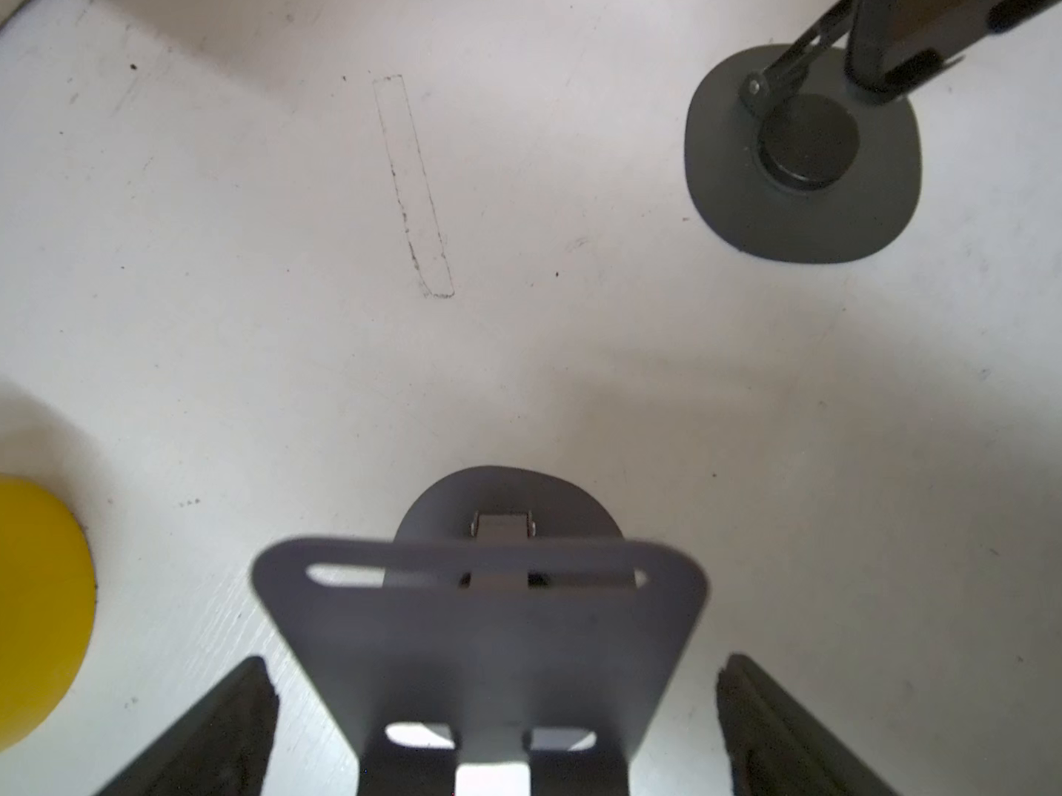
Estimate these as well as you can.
Is the phone stand at <802, 150> narrow enough to be grasped by fingers that can open only to 46 mm?
A) No B) Yes
Answer: A)
Without touching the camera, which way should the dark phone be moved sideways so that it's centred horizontally in the frame?
A) left B) right
Answer: A)
If we moved the phone stand at <802, 150> instead of the camera, which way sideways would it need to go to be horizontally centred in the photo?
A) right B) left
Answer: B)
Look at the dark phone. Is the phone stand at <802, 150> farther from the camera than that, or closer?
A) farther B) closer
Answer: A)
